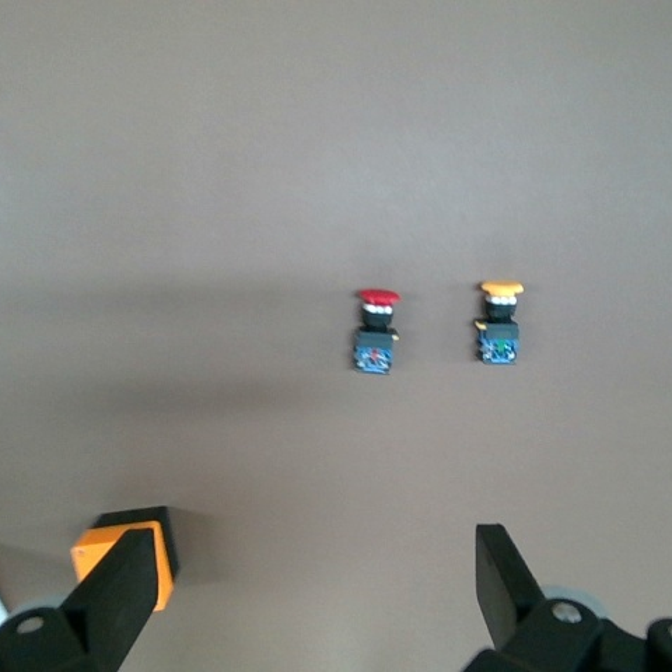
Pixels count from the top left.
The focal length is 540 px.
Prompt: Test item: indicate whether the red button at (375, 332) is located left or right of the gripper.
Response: Right.

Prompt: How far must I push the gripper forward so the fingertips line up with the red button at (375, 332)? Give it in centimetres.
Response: 35.2 cm.

